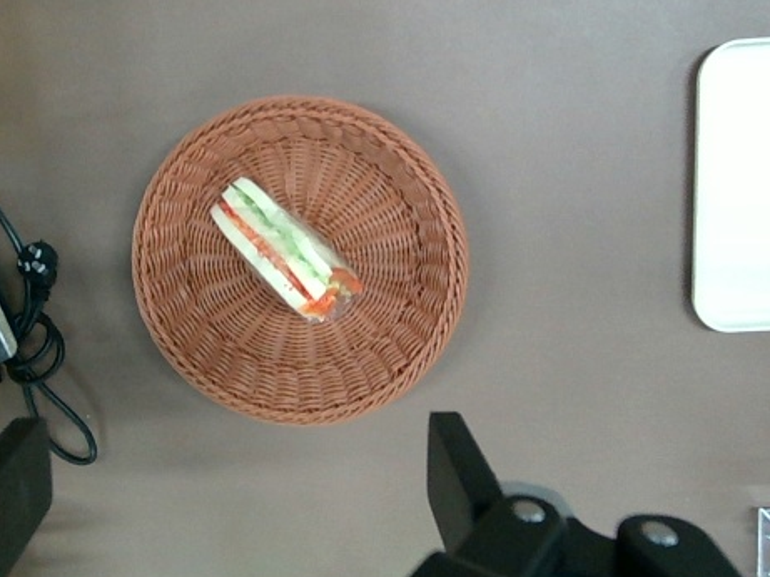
camera range to the sandwich: 0.533 m
grip width for the sandwich: 0.053 m
